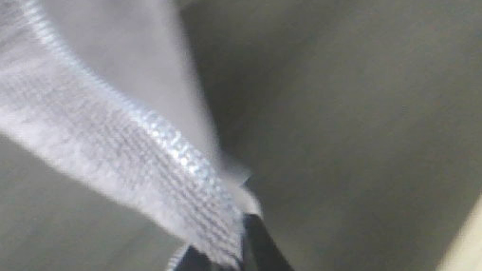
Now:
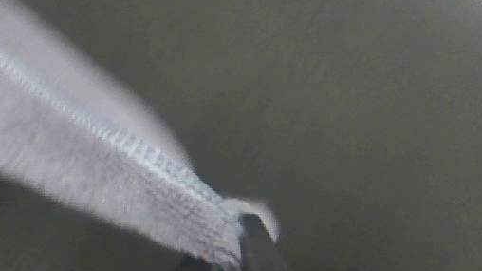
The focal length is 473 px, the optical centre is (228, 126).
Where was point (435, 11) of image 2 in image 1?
out of view
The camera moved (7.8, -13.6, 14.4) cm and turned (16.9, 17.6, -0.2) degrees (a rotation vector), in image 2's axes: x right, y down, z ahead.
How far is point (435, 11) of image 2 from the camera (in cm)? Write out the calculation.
Same point in image 1: out of view, so can't triangulate
Depth by eye ≈ 57.9 cm
